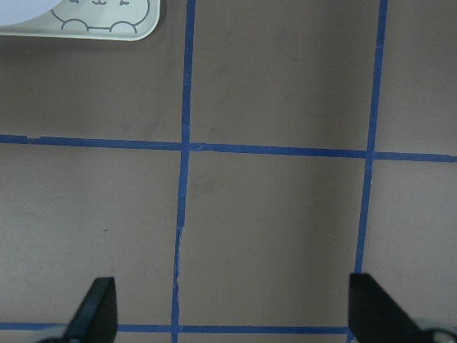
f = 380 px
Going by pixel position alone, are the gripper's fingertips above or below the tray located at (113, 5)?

Below.

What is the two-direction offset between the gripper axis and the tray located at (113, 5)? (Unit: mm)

Left by 116 mm, up by 189 mm.

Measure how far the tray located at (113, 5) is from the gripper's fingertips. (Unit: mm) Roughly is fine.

Roughly 381 mm.

